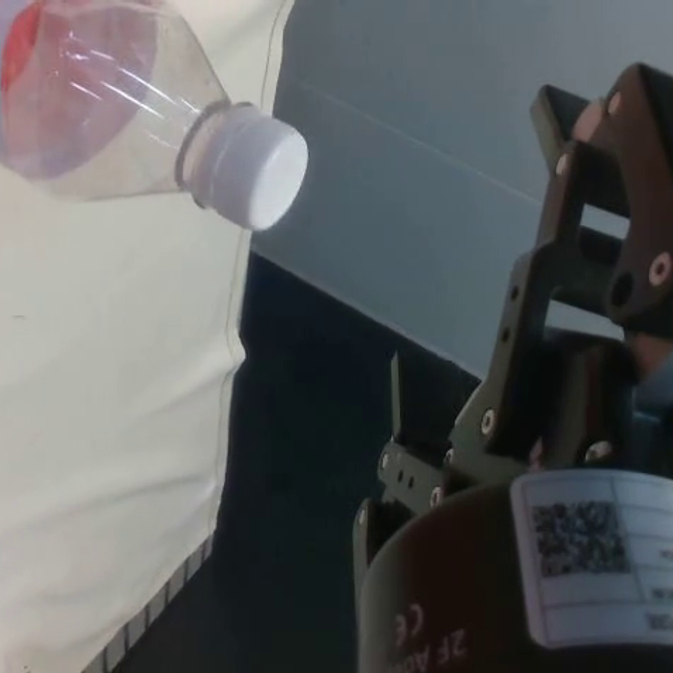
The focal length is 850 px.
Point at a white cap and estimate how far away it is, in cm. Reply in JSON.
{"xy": [251, 168], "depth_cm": 23.4}
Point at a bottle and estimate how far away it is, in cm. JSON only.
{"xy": [95, 97], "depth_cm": 23.3}
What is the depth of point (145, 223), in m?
0.642
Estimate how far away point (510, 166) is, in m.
1.228
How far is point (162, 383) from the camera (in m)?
0.808
